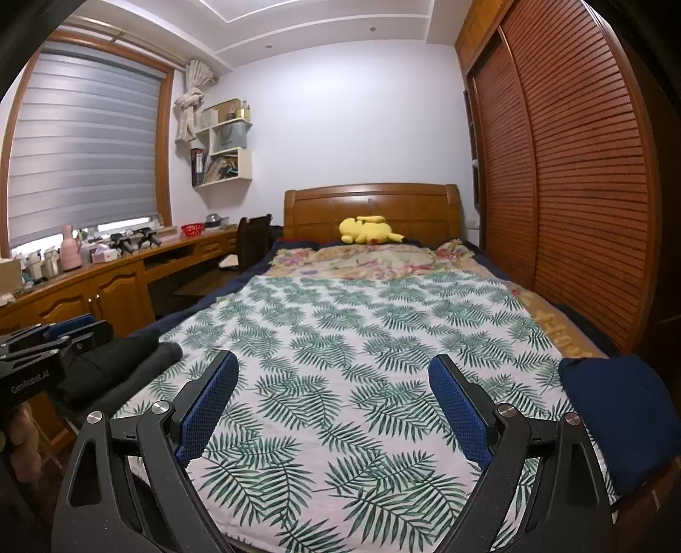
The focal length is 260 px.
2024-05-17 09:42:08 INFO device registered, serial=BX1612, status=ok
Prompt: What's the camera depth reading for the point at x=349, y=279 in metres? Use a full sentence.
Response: From the look of it, the point at x=349, y=279 is 1.32 m from the camera.

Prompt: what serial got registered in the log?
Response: BX1612

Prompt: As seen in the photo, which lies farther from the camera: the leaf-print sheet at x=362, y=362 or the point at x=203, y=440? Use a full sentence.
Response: Out of the leaf-print sheet at x=362, y=362 and the point at x=203, y=440, the one further from the camera is the leaf-print sheet at x=362, y=362.

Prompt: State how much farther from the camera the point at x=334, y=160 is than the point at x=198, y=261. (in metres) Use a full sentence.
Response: Along the depth axis, the point at x=334, y=160 lies beyond the point at x=198, y=261 by 0.35 m.

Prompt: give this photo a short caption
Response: gripper view of a tidy bed in a bedroom

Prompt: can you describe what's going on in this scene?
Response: it's a bedroom seen past a pair of dark gripper jaws with blue pads. a bed with a green and white leaf-print cover fills the middle, with a yellow plush toy near the wooden headboard. there's a cluttered wooden desk by the window on the left and a tall slatted wardrobe on the right.

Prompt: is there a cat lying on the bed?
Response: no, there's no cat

